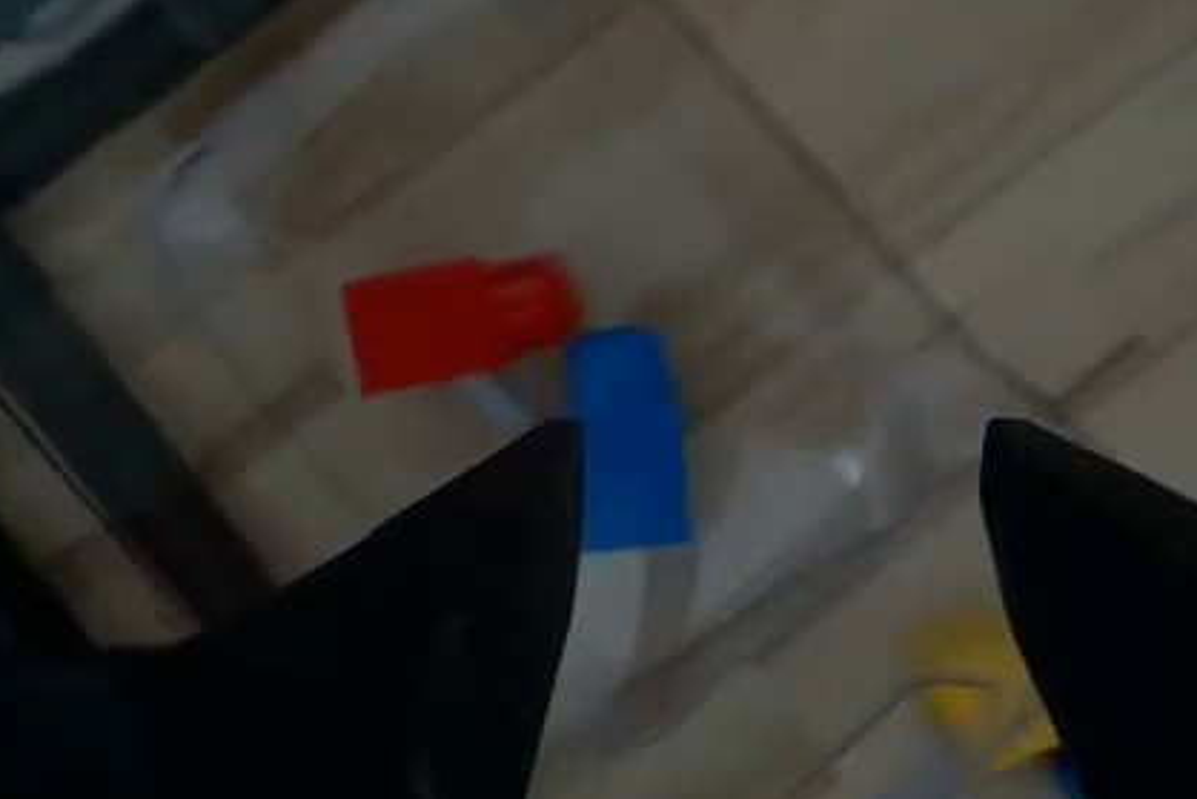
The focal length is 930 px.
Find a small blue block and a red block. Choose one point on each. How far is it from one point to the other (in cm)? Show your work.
Small blue block: pixel (625, 405), depth ≈ 24.9 cm
Red block: pixel (453, 316), depth ≈ 24.7 cm
Gap in the image plane ≈ 5.1 cm
Depth gap = 24.9 − 24.7 = 0.2 cm
Distance = √(gap in the image plane² + depth gap²) = √(5.1² + 0.2²) = 5.1 cm
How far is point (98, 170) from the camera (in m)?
0.28
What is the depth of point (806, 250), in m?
0.28
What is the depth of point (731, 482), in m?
0.28
